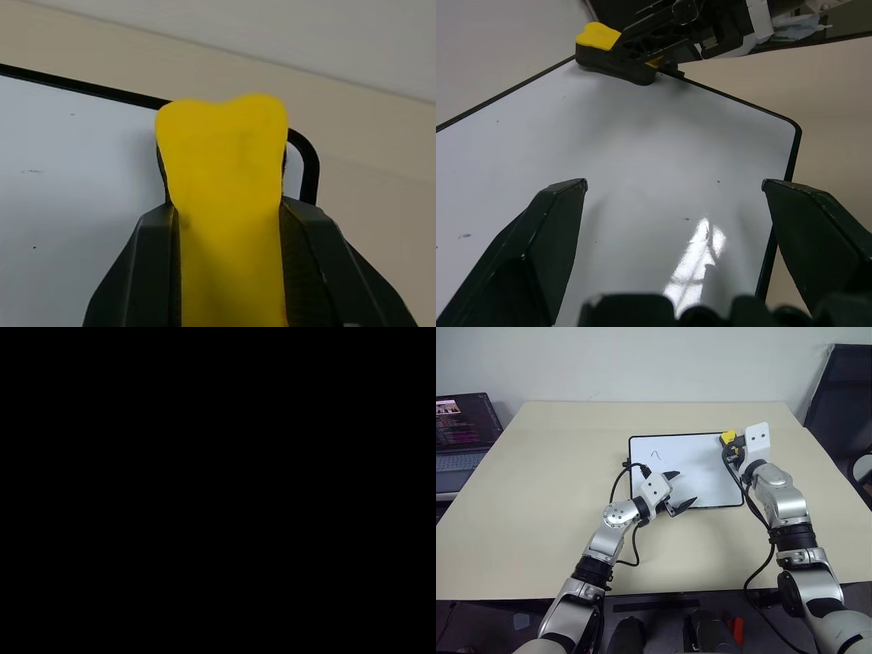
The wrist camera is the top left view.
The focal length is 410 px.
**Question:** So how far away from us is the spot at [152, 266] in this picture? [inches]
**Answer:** 2.7

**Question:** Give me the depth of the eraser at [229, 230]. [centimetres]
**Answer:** 9.5

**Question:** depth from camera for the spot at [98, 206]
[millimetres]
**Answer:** 121

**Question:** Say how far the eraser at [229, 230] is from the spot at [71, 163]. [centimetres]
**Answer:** 6.1

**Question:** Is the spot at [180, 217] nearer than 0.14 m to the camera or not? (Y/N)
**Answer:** Y.

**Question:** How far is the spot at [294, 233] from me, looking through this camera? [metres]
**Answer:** 0.086

